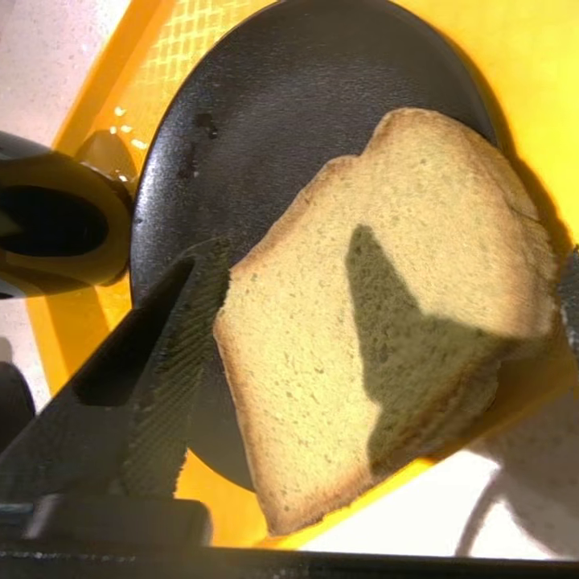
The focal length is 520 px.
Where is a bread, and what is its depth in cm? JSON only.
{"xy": [390, 294], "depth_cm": 15.8}
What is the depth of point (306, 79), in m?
0.208
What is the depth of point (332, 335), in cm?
17.1
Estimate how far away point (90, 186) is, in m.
0.274
